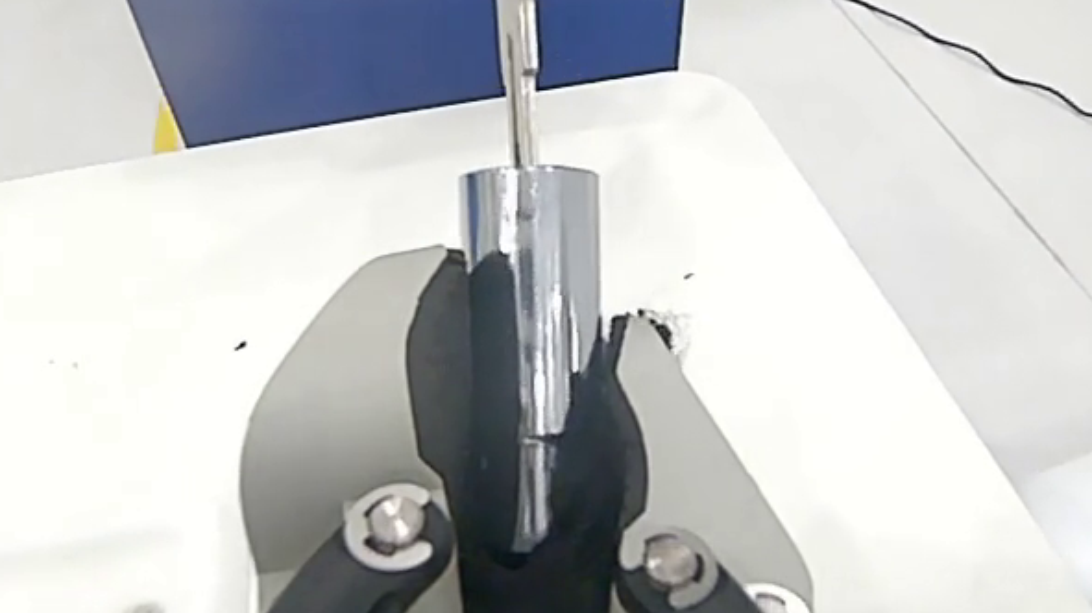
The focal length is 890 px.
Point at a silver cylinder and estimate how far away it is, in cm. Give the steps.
Pixel: (533, 246)
Endpoints: (529, 168), (539, 540)
Size in pixels = √((539 - 529)² + (540 - 168)²) = 372 px
Real size ≈ 4.8 cm
Depth = focal length · real size / size in pixels = 890 · 4.8 / 372 = 11.5 cm
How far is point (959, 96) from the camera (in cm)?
164.7
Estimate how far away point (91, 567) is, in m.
0.369
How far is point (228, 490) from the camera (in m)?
0.430
